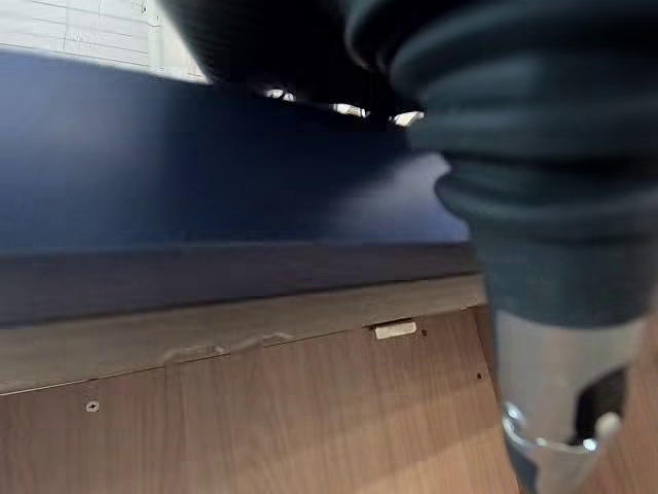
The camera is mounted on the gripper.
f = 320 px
What depth would a depth sensor at the camera report for pixel (491, 203)? In centimeters, please.
=> Approx. 5.5 centimetres
I need the depth offset of pixel (378, 150) relative to pixel (533, 420), please. In centimeters, please.
=> Approx. 2.1 centimetres
distance from camera to pixel (313, 124)? In centimeters, please.
=> Approx. 8.2 centimetres
Given 10 centimetres, is pixel (586, 282) nearer the camera than that?
=> Yes
More than 9 centimetres between the camera and pixel (585, 411)?
=> No
Work out how far pixel (344, 39) is from the camera's viewpoint. In centimeters, please.
=> Approx. 6.3 centimetres
